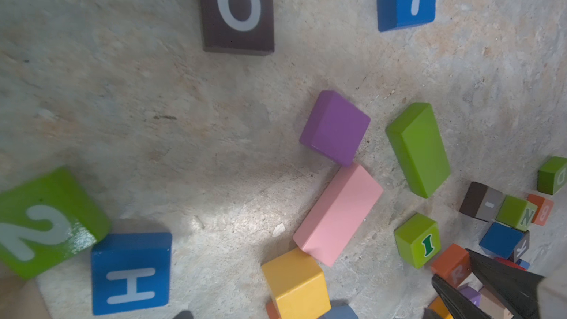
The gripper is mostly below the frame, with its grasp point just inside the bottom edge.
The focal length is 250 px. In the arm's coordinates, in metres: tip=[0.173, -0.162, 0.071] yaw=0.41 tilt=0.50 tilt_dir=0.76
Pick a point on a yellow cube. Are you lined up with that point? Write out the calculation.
Yellow cube: at (297, 289)
Spot straight below the gripper: (263, 240)
Offset right in the picture: about 0.009 m
Offset up in the picture: about -0.016 m
Picture right, in the arm's axes = (cos(yaw), sin(yaw)) = (cos(0.41), sin(0.41)) = (0.917, 0.399)
Picture up, in the arm's axes = (-sin(yaw), cos(yaw)) = (-0.399, 0.917)
Move = offset right * picture right + offset up * picture up = 0.009 * (0.917, 0.399) + (-0.016) * (-0.399, 0.917) = (0.015, -0.011) m
Goal = tip + move = (0.173, -0.162) + (0.015, -0.011) = (0.188, -0.173) m
Distance to move = sqrt(0.015^2 + (-0.011)^2) = 0.019 m
Lined up (within 0.02 m)? 0.019 < 0.02, so yes
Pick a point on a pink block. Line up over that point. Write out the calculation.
Pink block: at (338, 213)
Spot straight below the gripper: (263, 240)
Offset right in the picture: about 0.043 m
Offset up in the picture: about 0.013 m
Picture right, in the arm's axes = (cos(yaw), sin(yaw)) = (cos(0.41), sin(0.41)) = (0.917, 0.399)
Picture up, in the arm's axes = (-sin(yaw), cos(yaw)) = (-0.399, 0.917)
Move = offset right * picture right + offset up * picture up = 0.043 * (0.917, 0.399) + 0.013 * (-0.399, 0.917) = (0.034, 0.029) m
Goal = tip + move = (0.173, -0.162) + (0.034, 0.029) = (0.207, -0.133) m
Distance to move = sqrt(0.034^2 + 0.029^2) = 0.045 m
Lined up already (within 0.02 m)? 0.045 >= 0.02, so no
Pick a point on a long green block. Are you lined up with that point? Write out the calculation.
Long green block: at (419, 148)
Spot straight below the gripper: (263, 240)
Offset right in the picture: about 0.103 m
Offset up in the picture: about 0.046 m
Picture right, in the arm's axes = (cos(yaw), sin(yaw)) = (cos(0.41), sin(0.41)) = (0.917, 0.399)
Picture up, in the arm's axes = (-sin(yaw), cos(yaw)) = (-0.399, 0.917)
Move = offset right * picture right + offset up * picture up = 0.103 * (0.917, 0.399) + 0.046 * (-0.399, 0.917) = (0.076, 0.083) m
Goal = tip + move = (0.173, -0.162) + (0.076, 0.083) = (0.249, -0.079) m
Distance to move = sqrt(0.076^2 + 0.083^2) = 0.113 m
Lined up (within 0.02 m)? 0.113 >= 0.02, so no
